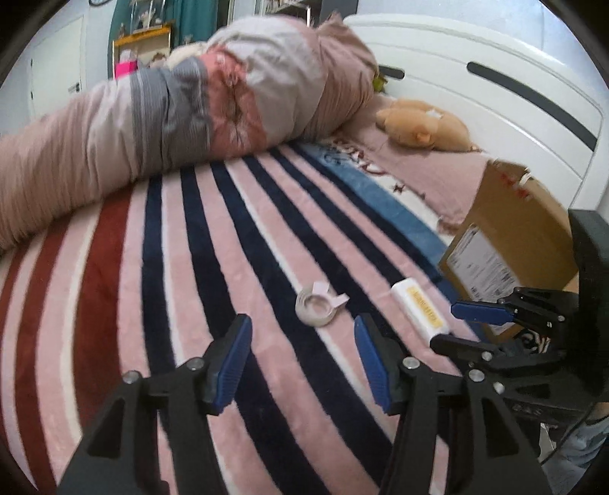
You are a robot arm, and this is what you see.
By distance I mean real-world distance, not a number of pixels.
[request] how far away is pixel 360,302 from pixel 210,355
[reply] Best guess: 19.5 centimeters.
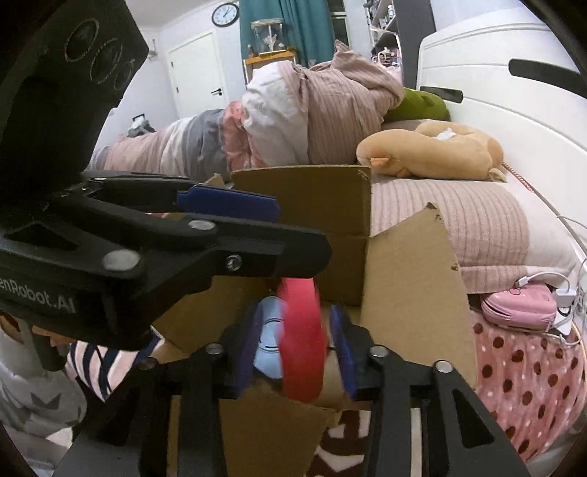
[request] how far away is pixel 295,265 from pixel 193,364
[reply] Best guess: 5.1 centimeters.
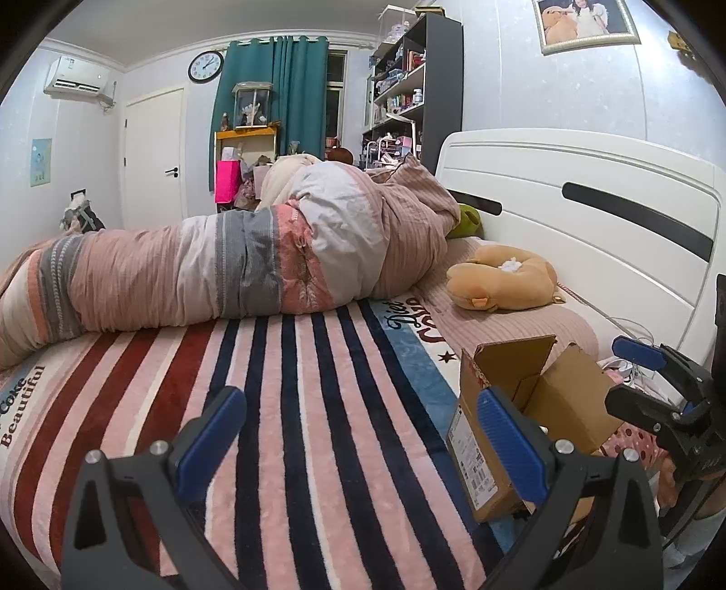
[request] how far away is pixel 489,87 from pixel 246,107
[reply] Best guess: 219.7 centimeters.
